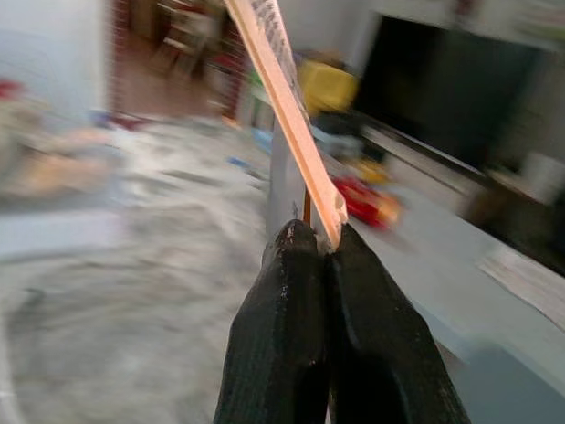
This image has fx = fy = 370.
How far away from the viewer does the surface at x=375, y=214 sit?
1: 95.9cm
2: 192.8cm
1
In terms of depth, which comes first from the camera: the surface at x=330, y=270 or the surface at x=517, y=303?
1: the surface at x=517, y=303
2: the surface at x=330, y=270
2
Estimate the distance between the camera and the surface at x=563, y=307.
1: 181.2cm
2: 90.8cm
2
